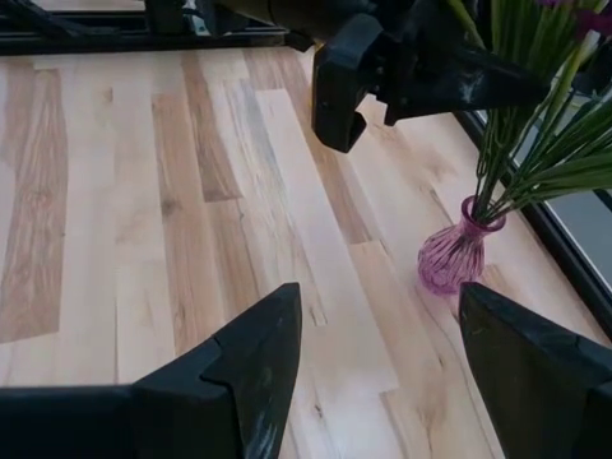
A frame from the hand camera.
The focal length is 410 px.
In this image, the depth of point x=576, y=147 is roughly 22.7 cm.
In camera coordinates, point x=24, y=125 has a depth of 49.7 cm.
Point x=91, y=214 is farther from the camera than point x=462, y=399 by 8.6 cm.
